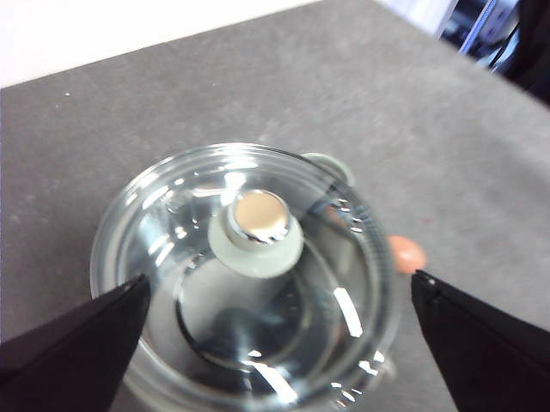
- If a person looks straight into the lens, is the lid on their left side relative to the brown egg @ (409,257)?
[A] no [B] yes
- [A] no
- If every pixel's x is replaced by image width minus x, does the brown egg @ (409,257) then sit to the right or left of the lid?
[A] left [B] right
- [A] left
